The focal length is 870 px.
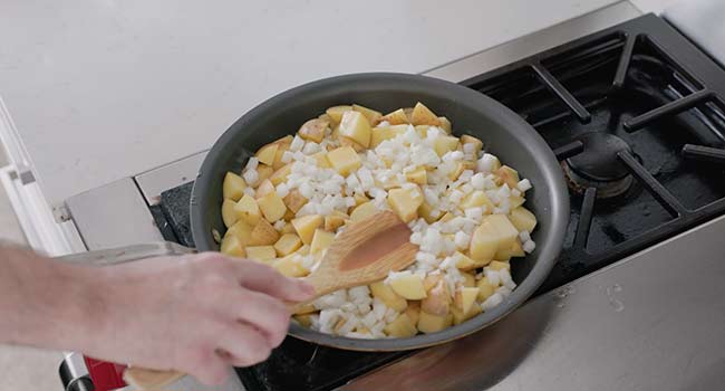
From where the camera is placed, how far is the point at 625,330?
3.03ft

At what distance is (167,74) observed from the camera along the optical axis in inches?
48.8

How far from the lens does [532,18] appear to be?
1324 mm

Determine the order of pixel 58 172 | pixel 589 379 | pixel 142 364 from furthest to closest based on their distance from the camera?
pixel 58 172 > pixel 589 379 > pixel 142 364

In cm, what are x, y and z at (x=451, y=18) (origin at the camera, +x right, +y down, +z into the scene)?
(14, -27, 133)

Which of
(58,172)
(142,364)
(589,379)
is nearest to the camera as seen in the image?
(142,364)

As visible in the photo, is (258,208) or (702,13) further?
(702,13)

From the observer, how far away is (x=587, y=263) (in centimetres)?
96

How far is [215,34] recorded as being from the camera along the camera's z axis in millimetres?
1296

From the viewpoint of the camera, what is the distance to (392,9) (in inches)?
52.8

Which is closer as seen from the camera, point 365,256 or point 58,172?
point 365,256

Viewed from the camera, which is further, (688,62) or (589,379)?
(688,62)

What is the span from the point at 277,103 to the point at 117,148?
260mm

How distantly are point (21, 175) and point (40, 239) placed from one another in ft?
0.36

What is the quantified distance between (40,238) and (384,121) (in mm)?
533

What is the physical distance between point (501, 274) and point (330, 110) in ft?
0.96

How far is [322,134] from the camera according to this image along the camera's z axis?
3.39ft

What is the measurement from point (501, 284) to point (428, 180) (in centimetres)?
16

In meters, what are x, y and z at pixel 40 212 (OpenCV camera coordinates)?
(-0.44, 0.02, 1.19)

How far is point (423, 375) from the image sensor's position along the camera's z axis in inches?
35.0

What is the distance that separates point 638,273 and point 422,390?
28 centimetres

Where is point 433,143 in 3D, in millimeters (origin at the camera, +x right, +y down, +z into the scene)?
(83, -61, 1020)

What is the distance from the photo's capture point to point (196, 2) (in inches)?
52.7
